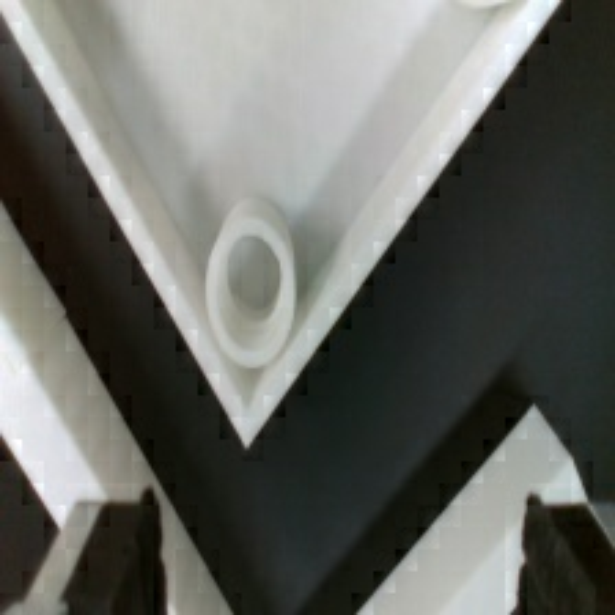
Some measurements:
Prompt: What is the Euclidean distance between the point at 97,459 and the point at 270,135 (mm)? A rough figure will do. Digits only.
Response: 99

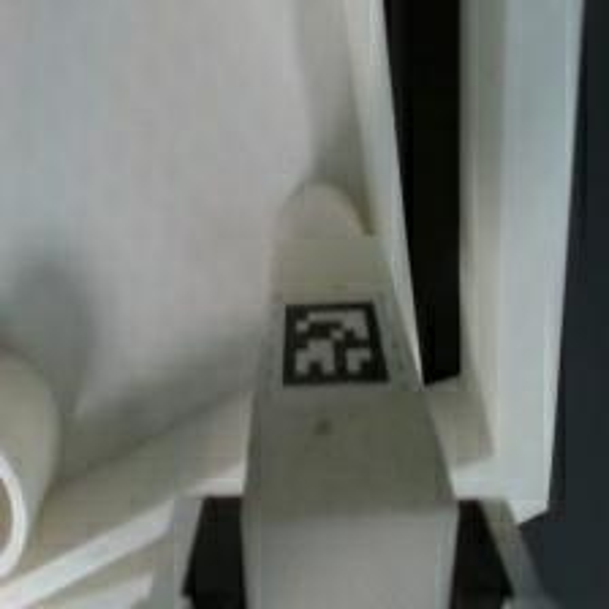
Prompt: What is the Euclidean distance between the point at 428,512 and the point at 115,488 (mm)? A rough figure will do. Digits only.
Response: 133

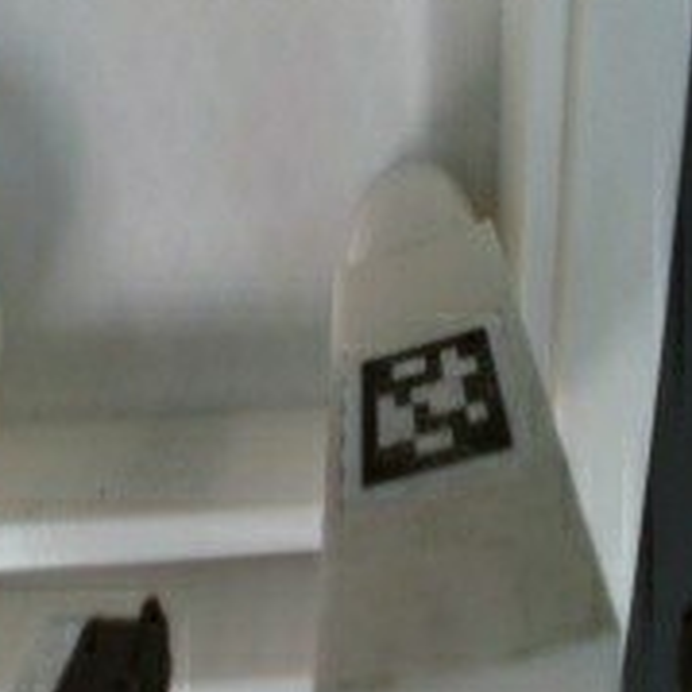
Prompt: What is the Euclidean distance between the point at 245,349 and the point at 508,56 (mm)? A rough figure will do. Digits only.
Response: 73

